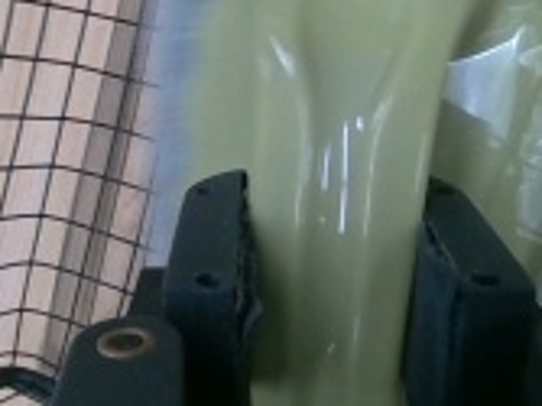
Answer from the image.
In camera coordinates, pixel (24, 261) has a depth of 7.5in.
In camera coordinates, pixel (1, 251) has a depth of 7.6in.
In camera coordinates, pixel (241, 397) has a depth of 3.1in.
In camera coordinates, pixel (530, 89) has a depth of 3.8in.
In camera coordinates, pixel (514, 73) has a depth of 3.8in.
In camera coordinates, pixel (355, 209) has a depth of 3.4in.
